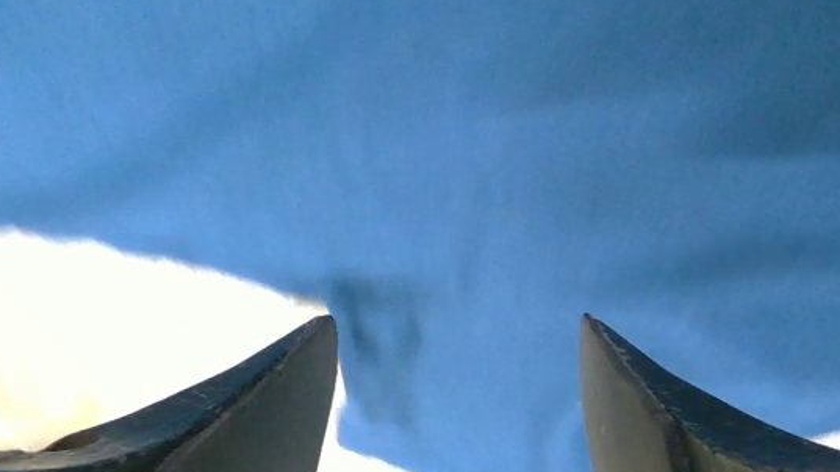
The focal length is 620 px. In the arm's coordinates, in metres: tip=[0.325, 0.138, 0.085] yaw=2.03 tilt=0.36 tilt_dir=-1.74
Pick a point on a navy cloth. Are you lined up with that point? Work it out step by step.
Navy cloth: pixel (476, 116)
Going straight down, the gripper lands at: (527, 181)
Gap right in the picture ≈ -0.018 m
Gap up in the picture ≈ 0.021 m
Picture right, in the arm's axes = (cos(yaw), sin(yaw)) = (cos(2.03), sin(2.03)) = (-0.443, 0.896)
Picture up, in the arm's axes = (-sin(yaw), cos(yaw)) = (-0.896, -0.443)
Move = gap right × picture right + gap up × picture up = -0.018 × (-0.443, 0.896) + 0.021 × (-0.896, -0.443) = (-0.011, -0.025) m
Goal = tip + move = (0.325, 0.138) + (-0.011, -0.025) = (0.314, 0.113) m
Length of the move = √((-0.011)² + (-0.025)²) = 0.027 m
Lined up (within 0.02 m)? 0.027 ≥ 0.02, so no
